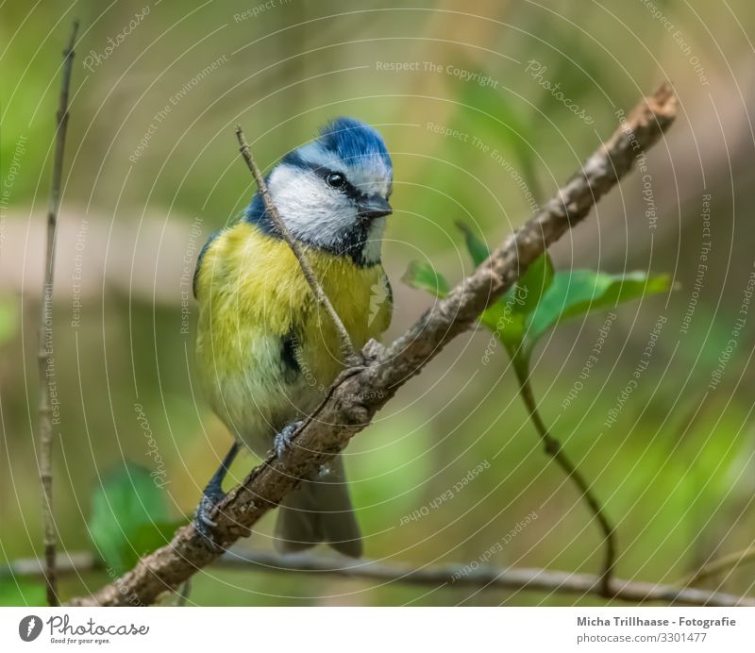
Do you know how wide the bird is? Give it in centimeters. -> about 4.9 centimetres
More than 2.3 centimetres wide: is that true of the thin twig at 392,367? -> no
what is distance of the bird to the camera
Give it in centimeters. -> about 29.7 centimetres
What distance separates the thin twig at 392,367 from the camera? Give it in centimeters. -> about 24.1 centimetres
